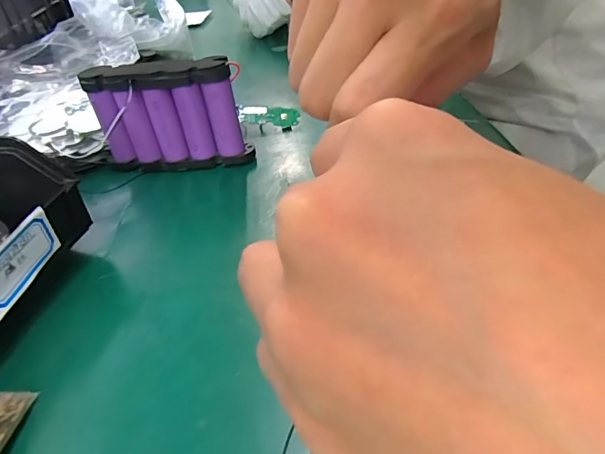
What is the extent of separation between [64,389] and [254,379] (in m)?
0.088

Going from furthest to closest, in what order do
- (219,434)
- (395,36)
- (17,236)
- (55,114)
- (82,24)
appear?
1. (82,24)
2. (55,114)
3. (17,236)
4. (219,434)
5. (395,36)

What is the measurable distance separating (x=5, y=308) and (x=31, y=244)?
3.3 cm

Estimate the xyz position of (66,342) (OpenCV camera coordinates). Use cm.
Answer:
(-12.0, 5.7, 23.6)

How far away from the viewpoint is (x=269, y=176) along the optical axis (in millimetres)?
328

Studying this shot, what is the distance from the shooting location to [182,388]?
0.673 ft

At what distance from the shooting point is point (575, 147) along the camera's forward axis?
62.4cm

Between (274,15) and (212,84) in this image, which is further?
(274,15)

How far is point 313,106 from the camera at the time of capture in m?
0.162

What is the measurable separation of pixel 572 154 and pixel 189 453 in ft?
2.136

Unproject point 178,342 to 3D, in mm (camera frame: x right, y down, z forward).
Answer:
(-60, 55, 225)

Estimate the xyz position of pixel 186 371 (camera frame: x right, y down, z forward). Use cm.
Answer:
(-5.2, 6.4, 21.1)

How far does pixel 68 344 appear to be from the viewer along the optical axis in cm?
23.5

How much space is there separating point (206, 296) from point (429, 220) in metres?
0.193

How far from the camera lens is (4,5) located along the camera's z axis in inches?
19.24

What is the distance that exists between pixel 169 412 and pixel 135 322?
0.061m

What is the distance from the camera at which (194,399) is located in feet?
0.659

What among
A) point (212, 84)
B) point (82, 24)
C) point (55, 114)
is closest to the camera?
point (212, 84)

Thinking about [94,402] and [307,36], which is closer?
[307,36]

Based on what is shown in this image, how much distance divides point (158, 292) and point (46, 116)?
0.722 feet

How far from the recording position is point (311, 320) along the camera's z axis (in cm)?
7.9

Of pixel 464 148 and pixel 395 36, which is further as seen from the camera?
pixel 395 36

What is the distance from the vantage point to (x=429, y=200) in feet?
0.246
